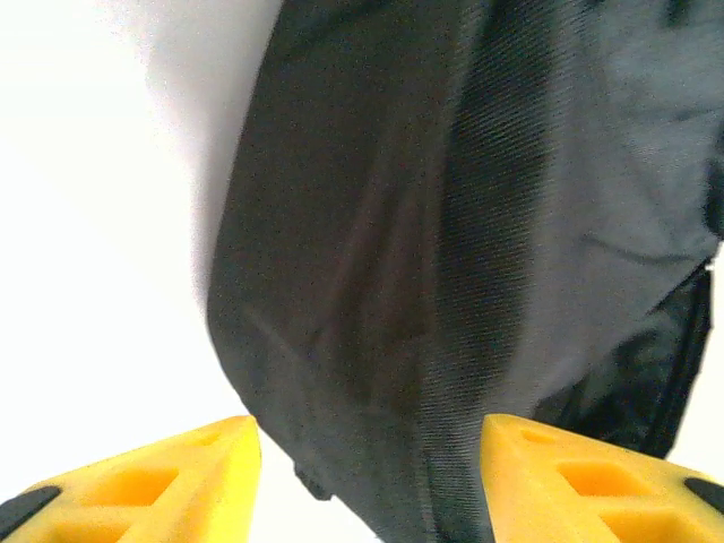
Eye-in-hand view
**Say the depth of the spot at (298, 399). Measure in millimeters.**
Approximately 151 mm.

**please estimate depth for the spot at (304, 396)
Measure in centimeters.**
Around 14.7 cm.

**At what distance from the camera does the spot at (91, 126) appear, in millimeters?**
Its depth is about 154 mm.

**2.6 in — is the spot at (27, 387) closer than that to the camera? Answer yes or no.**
no

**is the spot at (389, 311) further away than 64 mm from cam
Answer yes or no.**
yes

